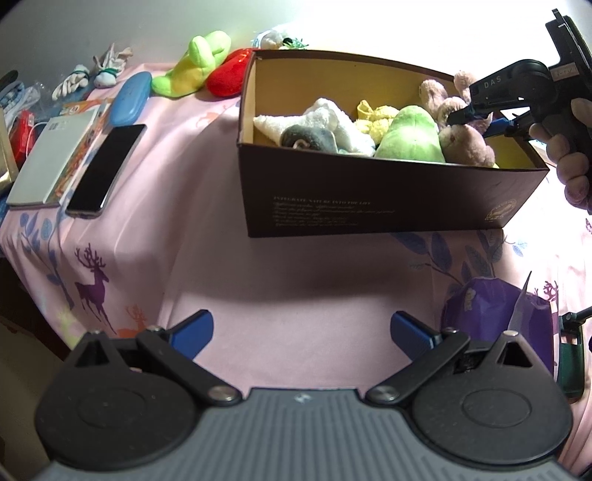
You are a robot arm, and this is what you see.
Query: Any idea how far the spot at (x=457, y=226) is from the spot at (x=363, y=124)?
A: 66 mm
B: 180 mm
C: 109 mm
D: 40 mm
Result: B
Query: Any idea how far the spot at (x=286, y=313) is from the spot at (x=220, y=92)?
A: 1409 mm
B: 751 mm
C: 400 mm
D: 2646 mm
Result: C
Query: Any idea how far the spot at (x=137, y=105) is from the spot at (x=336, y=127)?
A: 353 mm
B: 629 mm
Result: A
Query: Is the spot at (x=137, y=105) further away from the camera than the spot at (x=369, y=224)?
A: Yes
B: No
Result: A
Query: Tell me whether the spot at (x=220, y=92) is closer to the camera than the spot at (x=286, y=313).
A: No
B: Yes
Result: A
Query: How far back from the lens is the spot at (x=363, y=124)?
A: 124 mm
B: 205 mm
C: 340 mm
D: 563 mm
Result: C
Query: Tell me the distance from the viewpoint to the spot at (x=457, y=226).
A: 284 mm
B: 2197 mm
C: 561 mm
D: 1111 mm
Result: A
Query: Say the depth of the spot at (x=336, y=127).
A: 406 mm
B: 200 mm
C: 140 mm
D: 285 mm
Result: D
